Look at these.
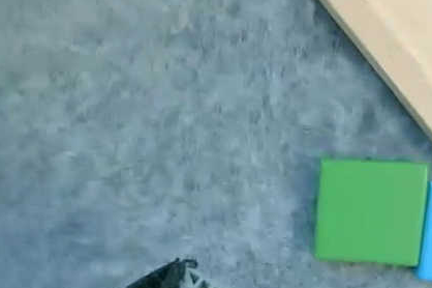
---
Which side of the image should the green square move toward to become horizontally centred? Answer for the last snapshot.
left

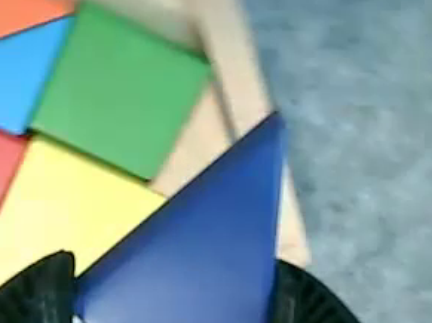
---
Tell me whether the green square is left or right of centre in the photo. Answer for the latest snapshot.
left

